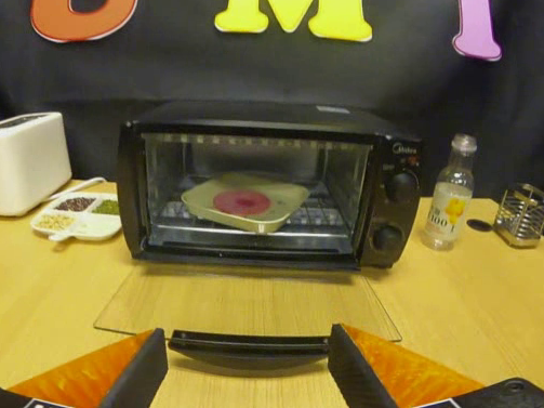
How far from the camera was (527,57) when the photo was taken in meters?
0.628

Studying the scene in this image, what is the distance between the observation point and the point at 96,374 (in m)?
0.094

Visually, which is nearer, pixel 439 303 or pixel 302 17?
pixel 439 303

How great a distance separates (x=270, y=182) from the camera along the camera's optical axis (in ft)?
1.745

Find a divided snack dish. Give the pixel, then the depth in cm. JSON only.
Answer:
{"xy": [79, 216], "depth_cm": 45.8}

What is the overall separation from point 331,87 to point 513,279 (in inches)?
20.63

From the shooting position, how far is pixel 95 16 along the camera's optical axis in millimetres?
562

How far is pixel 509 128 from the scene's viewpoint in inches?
27.54

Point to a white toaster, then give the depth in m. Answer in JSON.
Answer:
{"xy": [14, 162], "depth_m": 0.418}

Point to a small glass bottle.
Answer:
(450,192)

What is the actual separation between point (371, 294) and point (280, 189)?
0.719 feet

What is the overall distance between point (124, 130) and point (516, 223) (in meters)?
0.593

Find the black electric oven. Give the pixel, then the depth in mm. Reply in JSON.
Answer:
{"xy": [389, 165], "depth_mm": 343}

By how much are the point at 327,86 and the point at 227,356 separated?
59.9cm

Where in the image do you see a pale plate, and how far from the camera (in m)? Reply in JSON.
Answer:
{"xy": [214, 197], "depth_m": 0.458}

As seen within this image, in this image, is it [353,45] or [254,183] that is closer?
[254,183]

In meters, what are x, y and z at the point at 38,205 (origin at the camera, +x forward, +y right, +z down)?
(0.501, -0.403, 0.007)

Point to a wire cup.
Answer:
(522,213)

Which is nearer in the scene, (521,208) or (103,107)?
(521,208)

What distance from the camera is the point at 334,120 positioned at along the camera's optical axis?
380mm

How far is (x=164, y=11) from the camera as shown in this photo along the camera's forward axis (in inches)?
22.81

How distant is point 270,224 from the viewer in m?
0.406

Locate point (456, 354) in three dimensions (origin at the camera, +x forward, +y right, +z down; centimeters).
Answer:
(27.3, 18.2, 16.8)
